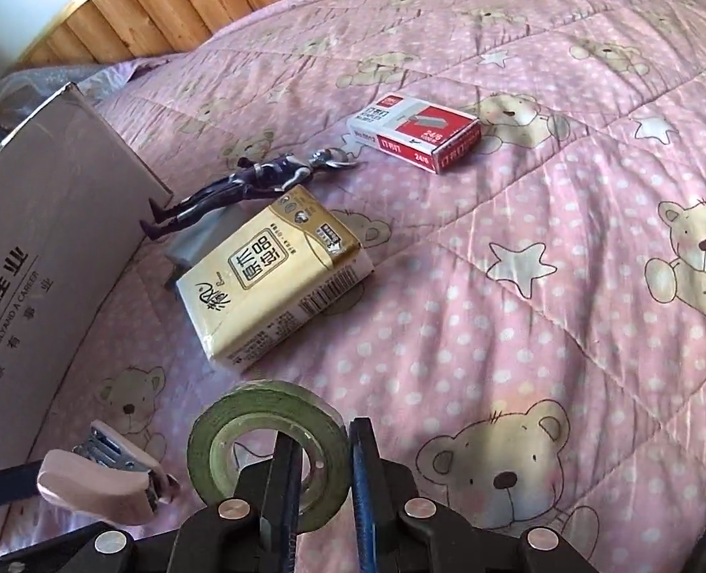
checking depth order, the spot at [334, 31] or the spot at [252, 417] nearer the camera?
=> The spot at [252, 417]
checking depth order, the spot at [292, 454] or the spot at [324, 210] nearer the camera?
=> The spot at [292, 454]
checking depth order, the spot at [431, 112] or the spot at [226, 476] nearer the camera?
=> The spot at [226, 476]
What distance is the spot at [471, 76] from the camera at? Report lengths in centimetres.
=> Roughly 23.4cm
Please estimate how far the spot at [226, 476] lies from the spot at [431, 112]. Report lengths in centimetres.
=> Roughly 19.2cm
